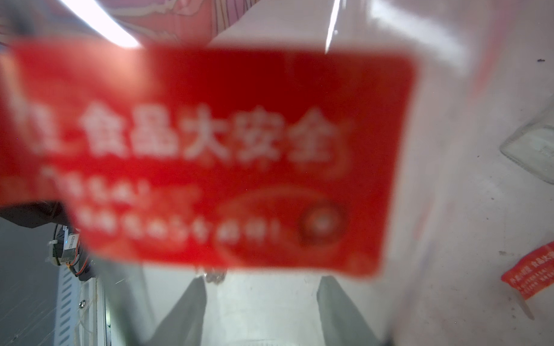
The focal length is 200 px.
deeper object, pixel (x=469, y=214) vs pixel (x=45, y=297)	pixel (x=45, y=297)
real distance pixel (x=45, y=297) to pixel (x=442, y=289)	20.7 inches
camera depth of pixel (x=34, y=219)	9.7 inches
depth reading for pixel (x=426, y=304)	7.3 inches
